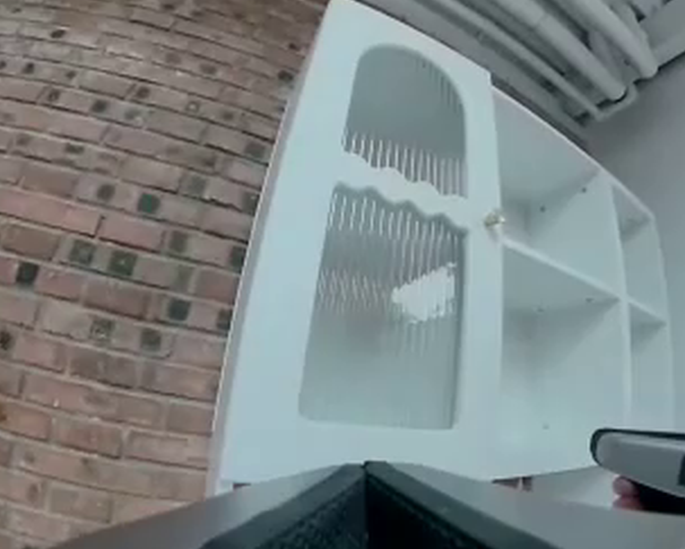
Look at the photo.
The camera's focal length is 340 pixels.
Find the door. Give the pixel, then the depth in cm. 394,306, 36 cm
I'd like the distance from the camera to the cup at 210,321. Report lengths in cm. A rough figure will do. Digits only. no cup in this image
